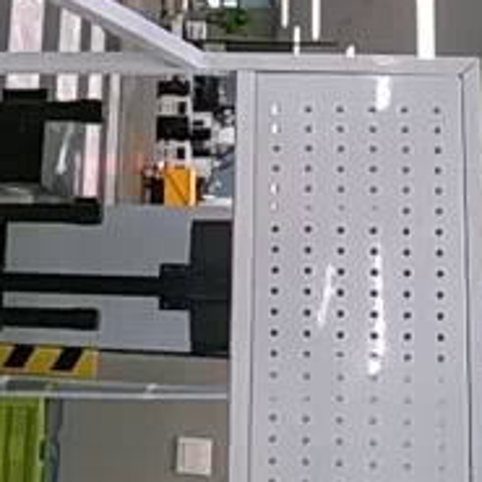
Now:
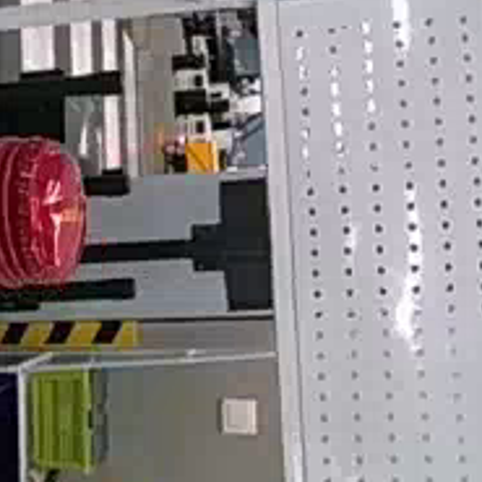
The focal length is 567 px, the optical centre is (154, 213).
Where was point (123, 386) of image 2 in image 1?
[79, 418]
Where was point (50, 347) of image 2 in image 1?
[7, 371]
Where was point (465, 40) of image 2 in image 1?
[437, 131]
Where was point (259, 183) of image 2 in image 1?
[228, 227]
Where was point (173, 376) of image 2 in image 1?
[131, 409]
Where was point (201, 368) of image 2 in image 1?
[159, 405]
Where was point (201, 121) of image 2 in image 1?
[182, 147]
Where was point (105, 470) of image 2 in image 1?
out of view
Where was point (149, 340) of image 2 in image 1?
[109, 371]
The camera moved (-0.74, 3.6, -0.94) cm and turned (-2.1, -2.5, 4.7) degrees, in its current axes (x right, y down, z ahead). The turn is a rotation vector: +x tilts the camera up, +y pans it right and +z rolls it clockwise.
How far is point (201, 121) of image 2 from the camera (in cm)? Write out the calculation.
Match in image 1: (182, 147)
Lens distortion: small
With the camera's turn undone = (182, 147) rotated by (2.1, 2.5, -4.7) degrees = (201, 123)
Disparity in y = 123 - 121 = 2 px, too small to triangulate
Depth ~ 894.2 cm
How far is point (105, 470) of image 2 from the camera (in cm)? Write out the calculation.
Match in image 1: out of view, so can't triangulate
Depth ~ 208.5 cm
